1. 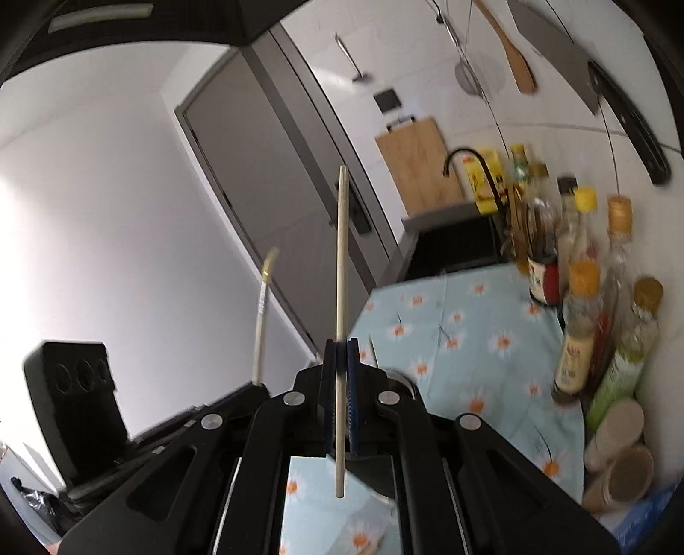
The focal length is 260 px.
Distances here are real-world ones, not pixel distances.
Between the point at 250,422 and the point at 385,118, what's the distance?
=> The real-world distance between the point at 250,422 and the point at 385,118 is approximately 110.0 cm.
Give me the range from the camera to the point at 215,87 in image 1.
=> As far as I can tell, the point at 215,87 in image 1 is 104.6 cm from the camera.
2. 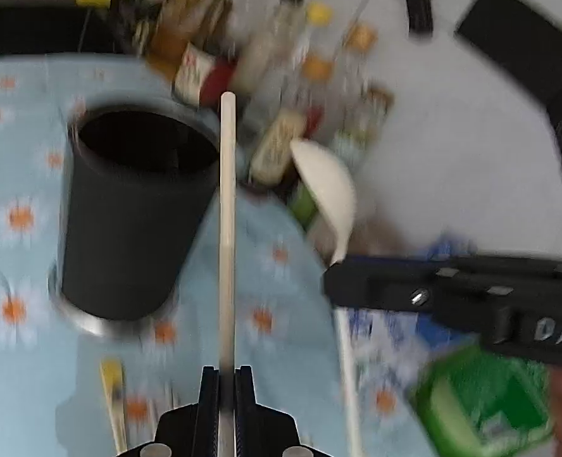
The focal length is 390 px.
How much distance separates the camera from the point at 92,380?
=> The point at 92,380 has a depth from the camera of 26.0 cm.
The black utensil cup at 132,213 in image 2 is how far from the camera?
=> Along the camera's viewing axis, the black utensil cup at 132,213 in image 2 is 21.1 cm out.
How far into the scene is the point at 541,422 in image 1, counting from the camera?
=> From where the picture was taken, the point at 541,422 in image 1 is about 22.9 cm away.
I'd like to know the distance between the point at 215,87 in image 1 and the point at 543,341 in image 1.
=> The vector from the point at 215,87 in image 1 to the point at 543,341 in image 1 has a length of 173.3 cm.
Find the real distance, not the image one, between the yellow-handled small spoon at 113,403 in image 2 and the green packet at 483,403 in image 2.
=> Measured in 3D, the distance from the yellow-handled small spoon at 113,403 in image 2 to the green packet at 483,403 in image 2 is 35.2 cm.
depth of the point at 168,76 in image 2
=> In camera coordinates, the point at 168,76 in image 2 has a depth of 65.8 cm.
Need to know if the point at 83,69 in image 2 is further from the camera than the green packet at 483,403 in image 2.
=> Yes.
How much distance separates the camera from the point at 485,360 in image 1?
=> The distance between the lens and the point at 485,360 in image 1 is 37.4 cm.
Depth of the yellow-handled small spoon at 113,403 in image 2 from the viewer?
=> The photo places the yellow-handled small spoon at 113,403 in image 2 at a depth of 25.0 cm.
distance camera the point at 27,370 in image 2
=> Looking through the camera, the point at 27,370 in image 2 is about 23.8 cm away.
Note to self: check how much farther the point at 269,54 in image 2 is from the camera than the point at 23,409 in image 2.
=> Depth-wise, the point at 269,54 in image 2 exceeds the point at 23,409 in image 2 by 30.2 cm.
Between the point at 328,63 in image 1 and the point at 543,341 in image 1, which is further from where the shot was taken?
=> Of the point at 543,341 in image 1 and the point at 328,63 in image 1, the more remote from the camera is the point at 328,63 in image 1.
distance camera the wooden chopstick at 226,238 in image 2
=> Measured from the camera, the wooden chopstick at 226,238 in image 2 is 14.7 cm away.
